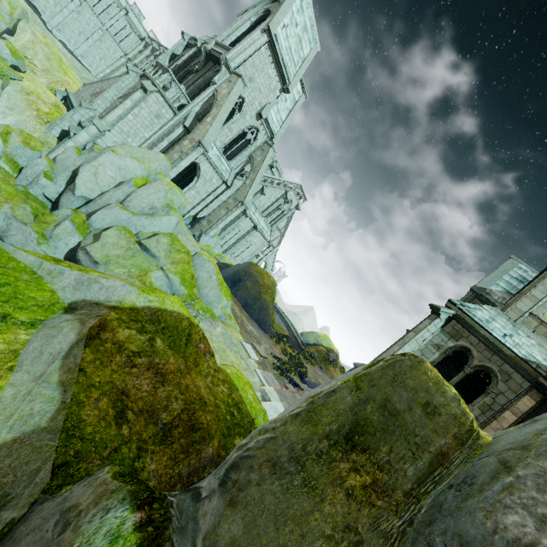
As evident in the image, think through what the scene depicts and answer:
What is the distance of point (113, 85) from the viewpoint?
2127 cm

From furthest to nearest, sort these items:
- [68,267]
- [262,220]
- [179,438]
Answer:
[262,220] > [68,267] > [179,438]

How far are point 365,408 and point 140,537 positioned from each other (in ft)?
4.61

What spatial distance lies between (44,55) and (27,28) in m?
2.40

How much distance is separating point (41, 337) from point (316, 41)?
33065 mm

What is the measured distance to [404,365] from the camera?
6.82ft

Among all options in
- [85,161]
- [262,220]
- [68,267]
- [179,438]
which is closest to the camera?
[179,438]

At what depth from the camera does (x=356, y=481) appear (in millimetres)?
1504

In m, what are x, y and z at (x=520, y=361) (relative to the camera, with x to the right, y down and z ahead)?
(9.15, 3.28, 10.15)

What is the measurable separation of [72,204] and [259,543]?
814 inches

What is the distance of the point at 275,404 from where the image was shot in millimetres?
11164

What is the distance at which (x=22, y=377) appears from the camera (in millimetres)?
2639

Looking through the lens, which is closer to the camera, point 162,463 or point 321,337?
point 162,463

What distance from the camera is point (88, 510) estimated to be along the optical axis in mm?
1460

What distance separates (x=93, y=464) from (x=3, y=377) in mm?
1308

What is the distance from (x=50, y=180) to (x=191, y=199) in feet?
38.3

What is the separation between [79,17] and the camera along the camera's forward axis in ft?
130

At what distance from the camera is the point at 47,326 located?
3.21 meters

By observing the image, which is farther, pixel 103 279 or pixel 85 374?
pixel 103 279

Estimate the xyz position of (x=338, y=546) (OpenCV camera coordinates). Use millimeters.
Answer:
(301, 1273, 1275)

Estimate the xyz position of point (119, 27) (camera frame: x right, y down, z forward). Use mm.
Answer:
(-24114, -38408, 42750)

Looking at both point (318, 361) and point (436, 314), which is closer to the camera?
point (436, 314)

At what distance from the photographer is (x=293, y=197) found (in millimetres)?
36750
